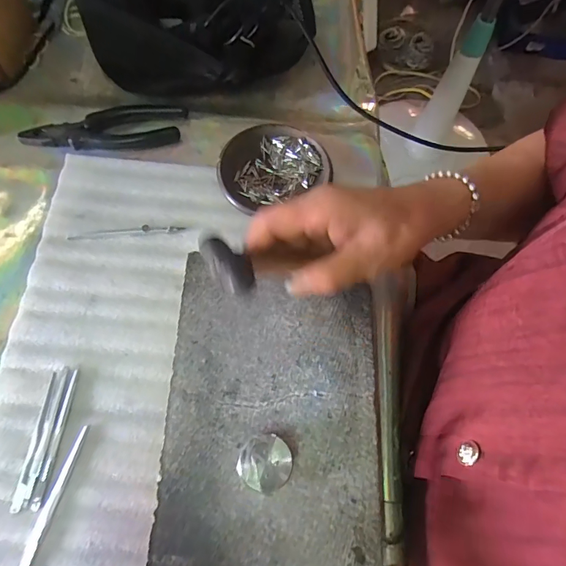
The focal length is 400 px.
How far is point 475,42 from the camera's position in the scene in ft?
2.43

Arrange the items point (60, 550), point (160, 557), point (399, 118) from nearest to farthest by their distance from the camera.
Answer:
point (160, 557), point (60, 550), point (399, 118)

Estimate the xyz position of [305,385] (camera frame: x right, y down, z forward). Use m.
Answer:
(0.017, 0.076, 0.299)

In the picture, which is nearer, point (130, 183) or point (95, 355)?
point (95, 355)

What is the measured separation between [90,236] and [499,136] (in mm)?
1205

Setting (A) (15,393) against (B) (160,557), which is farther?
(A) (15,393)

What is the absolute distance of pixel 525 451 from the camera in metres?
0.21

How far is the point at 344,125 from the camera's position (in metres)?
0.46

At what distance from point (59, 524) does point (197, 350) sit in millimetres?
166

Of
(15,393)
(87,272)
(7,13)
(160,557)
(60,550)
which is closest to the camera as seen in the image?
(160,557)

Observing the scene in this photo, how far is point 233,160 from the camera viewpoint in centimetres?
41.1

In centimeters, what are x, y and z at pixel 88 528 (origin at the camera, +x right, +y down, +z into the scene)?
(-14.6, 18.4, 30.8)

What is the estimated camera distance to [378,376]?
1.178 ft

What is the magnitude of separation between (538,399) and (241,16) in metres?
0.51

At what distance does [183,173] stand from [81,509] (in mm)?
309

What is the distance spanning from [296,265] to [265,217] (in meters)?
0.04

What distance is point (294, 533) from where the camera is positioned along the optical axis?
10.49 inches

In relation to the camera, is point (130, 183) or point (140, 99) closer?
point (130, 183)

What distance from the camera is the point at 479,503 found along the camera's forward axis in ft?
0.74

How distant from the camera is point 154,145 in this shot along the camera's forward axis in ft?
1.39

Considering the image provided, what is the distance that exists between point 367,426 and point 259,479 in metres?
0.09

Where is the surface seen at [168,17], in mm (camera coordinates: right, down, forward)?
(-135, -314, 470)

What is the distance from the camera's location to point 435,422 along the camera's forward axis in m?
0.28
